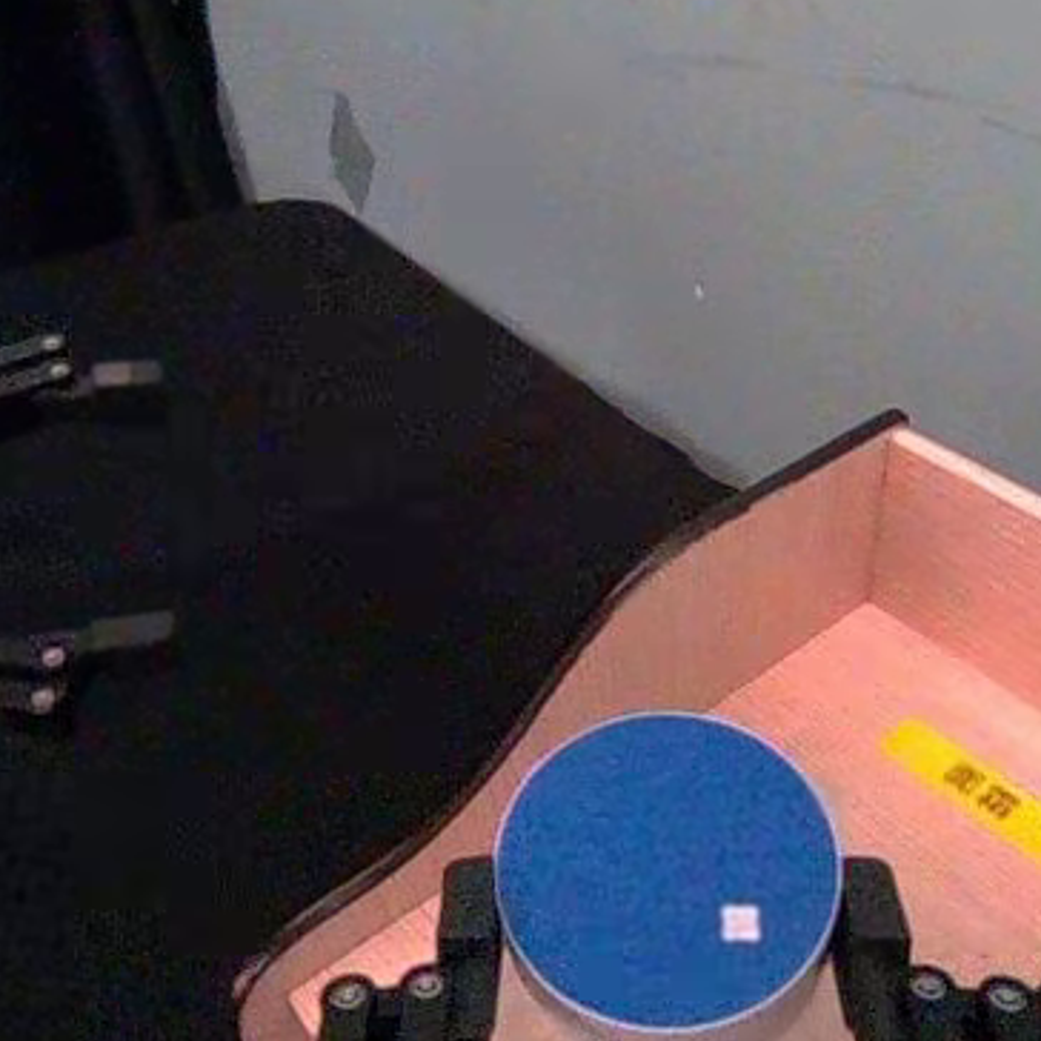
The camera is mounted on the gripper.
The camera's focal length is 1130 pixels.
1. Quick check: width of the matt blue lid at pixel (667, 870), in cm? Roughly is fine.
Around 5cm.
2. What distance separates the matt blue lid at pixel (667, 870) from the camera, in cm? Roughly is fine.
Around 15cm.
